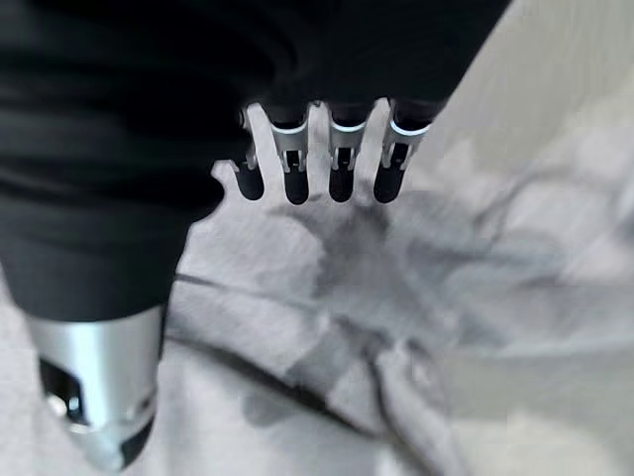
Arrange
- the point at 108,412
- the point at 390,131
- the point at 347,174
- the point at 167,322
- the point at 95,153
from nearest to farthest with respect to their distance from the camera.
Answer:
the point at 95,153, the point at 108,412, the point at 390,131, the point at 347,174, the point at 167,322

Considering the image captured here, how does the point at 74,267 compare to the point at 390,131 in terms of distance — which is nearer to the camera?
the point at 74,267

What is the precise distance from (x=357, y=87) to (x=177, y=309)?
0.203 meters

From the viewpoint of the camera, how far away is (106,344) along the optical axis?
0.205ft

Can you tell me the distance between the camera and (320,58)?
2.47 inches

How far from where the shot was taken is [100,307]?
59 mm

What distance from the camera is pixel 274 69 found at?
58 mm

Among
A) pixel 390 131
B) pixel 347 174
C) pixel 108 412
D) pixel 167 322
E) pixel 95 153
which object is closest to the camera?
pixel 95 153

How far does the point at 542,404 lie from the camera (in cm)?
16.3

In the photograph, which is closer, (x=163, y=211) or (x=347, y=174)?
(x=163, y=211)

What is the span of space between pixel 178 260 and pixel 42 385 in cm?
3.7

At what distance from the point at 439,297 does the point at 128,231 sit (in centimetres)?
17.9

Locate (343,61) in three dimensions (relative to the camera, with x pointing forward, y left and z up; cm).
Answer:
(6.5, -0.9, 4.0)

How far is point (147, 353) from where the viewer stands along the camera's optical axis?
0.069m

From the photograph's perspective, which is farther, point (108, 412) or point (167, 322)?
point (167, 322)

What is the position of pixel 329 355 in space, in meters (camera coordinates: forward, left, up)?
(0.201, -0.017, -0.065)

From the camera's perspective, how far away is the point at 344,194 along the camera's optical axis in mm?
171

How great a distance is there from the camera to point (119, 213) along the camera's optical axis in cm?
5.1

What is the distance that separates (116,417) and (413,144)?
0.435 feet

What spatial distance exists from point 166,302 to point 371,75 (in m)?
0.069

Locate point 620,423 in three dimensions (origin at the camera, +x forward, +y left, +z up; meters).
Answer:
(0.150, -0.156, -0.084)

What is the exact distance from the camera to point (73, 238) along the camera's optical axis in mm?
52

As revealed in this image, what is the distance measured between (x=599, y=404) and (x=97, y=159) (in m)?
0.228
